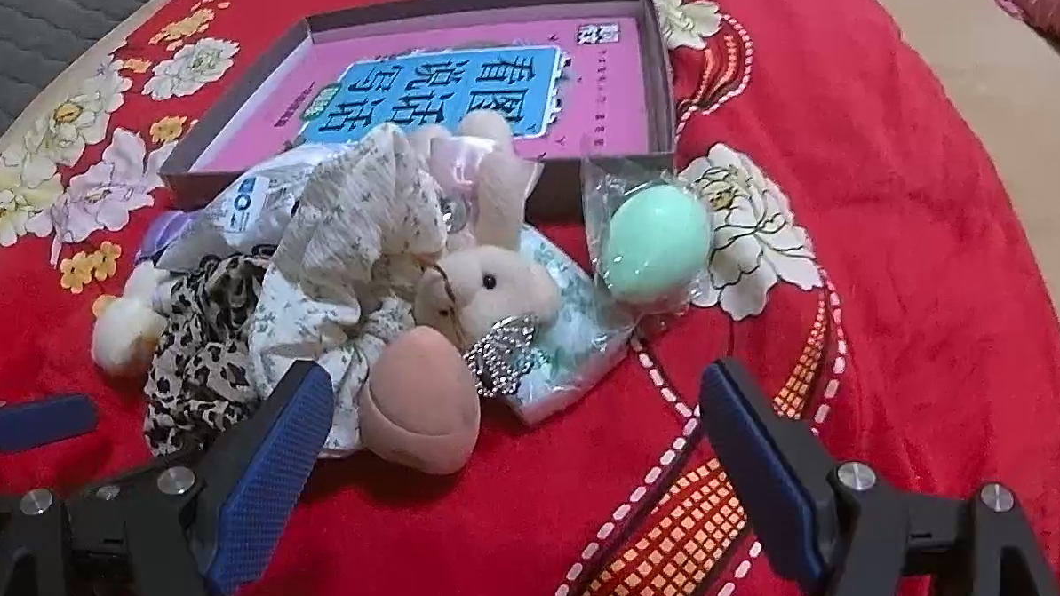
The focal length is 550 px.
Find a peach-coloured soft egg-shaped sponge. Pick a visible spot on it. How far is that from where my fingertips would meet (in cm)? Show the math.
Where the fingertips would meet: at (524, 369), depth ≈ 12.9 cm
Peach-coloured soft egg-shaped sponge: at (419, 411), depth ≈ 15.3 cm
Forward = object depth − fingertip depth = 15.3 − 12.9 = 2.4 cm
Right of the fingertips ≈ -3.1 cm
Down from the fingertips ≈ 2.0 cm
Distance = √(forward² + right² + down²) = √(2.4² + (-3.1)² + 2.0²) = 4.4 cm
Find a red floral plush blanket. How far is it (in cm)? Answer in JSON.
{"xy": [837, 131], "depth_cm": 28.7}
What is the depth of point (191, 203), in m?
0.292
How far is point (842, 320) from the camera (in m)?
0.186
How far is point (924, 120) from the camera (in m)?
0.282
